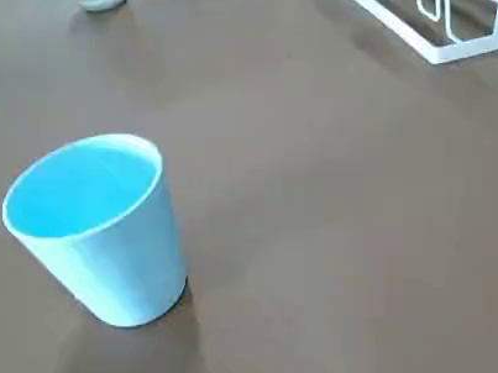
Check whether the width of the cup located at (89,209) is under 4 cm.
No
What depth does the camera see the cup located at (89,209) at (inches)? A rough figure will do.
In this image, the depth of the cup located at (89,209) is roughly 11 in.
